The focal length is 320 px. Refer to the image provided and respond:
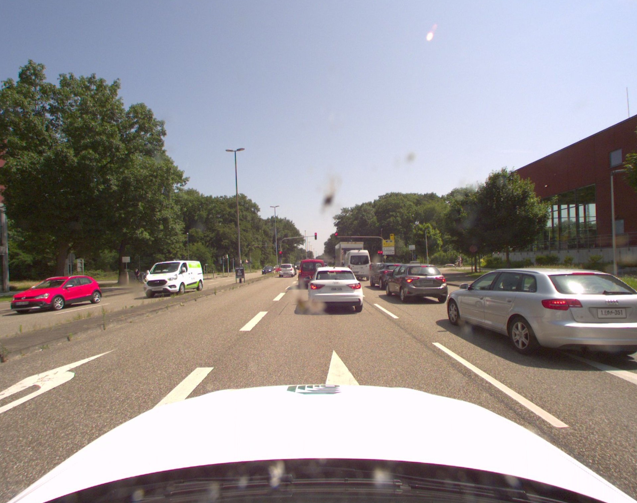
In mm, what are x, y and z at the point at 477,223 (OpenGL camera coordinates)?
(12411, 2150, -25830)

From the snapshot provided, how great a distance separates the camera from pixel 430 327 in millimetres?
7508

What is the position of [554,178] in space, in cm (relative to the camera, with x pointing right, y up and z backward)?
(2509, 767, -3556)

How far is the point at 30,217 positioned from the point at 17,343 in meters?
20.9

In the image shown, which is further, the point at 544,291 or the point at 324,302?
the point at 324,302

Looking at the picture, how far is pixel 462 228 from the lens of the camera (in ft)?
102

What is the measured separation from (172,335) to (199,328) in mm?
815

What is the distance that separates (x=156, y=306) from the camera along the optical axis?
10.7 meters

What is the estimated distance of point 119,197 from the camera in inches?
923

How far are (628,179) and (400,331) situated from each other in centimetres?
1197

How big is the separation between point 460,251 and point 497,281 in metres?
27.6

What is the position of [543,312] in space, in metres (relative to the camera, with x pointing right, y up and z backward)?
(3.43, -0.93, -5.02)

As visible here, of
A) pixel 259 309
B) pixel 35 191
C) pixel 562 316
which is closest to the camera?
pixel 562 316

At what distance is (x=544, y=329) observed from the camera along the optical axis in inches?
197

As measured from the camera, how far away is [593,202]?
30712mm

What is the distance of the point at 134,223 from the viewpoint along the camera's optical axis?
1006 inches

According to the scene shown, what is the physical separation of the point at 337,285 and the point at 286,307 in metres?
2.40

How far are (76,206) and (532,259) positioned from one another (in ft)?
132

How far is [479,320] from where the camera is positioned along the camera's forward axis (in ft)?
22.3

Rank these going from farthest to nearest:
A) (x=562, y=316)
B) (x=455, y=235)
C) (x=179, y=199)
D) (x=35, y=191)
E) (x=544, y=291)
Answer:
1. (x=179, y=199)
2. (x=455, y=235)
3. (x=35, y=191)
4. (x=544, y=291)
5. (x=562, y=316)

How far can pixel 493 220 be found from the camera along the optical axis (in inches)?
964

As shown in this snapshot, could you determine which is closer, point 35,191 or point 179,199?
point 35,191

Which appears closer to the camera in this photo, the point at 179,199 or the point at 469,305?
the point at 469,305
